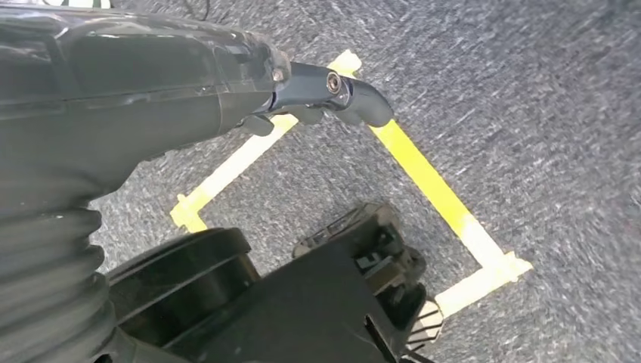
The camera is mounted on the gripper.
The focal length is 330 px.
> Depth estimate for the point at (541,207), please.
It's about 17.5 in away.
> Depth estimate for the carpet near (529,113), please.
It's about 17.7 in away.
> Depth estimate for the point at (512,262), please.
It's about 17.7 in away.
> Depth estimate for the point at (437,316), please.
It's about 18.2 in away.
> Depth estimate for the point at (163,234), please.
It's about 23.3 in away.
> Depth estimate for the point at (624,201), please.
It's about 16.7 in away.
